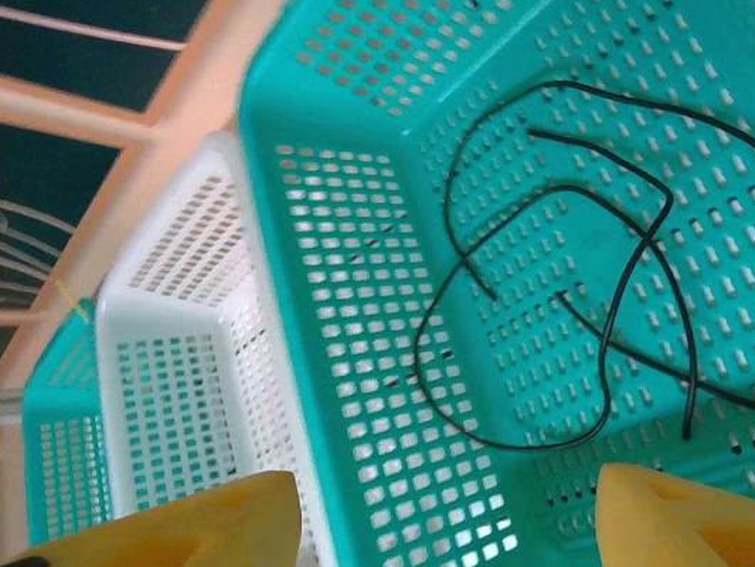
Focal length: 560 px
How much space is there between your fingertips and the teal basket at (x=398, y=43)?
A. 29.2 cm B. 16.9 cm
A
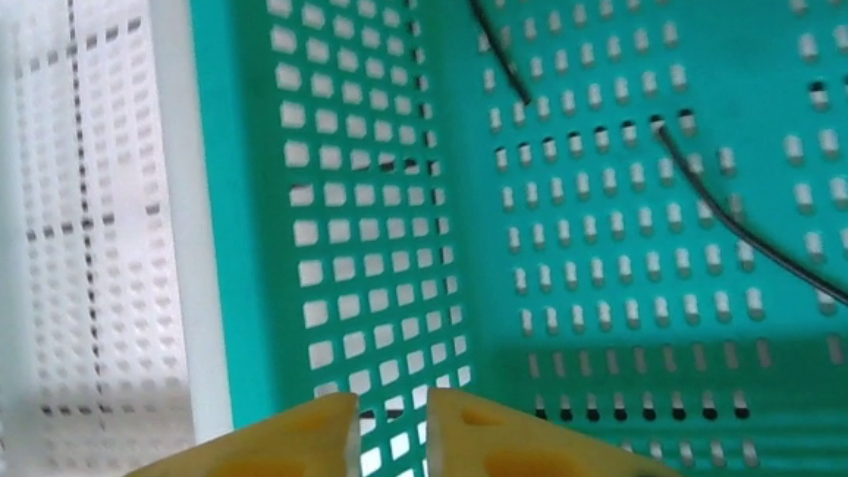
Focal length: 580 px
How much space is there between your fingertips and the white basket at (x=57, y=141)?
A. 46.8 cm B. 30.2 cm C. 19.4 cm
B
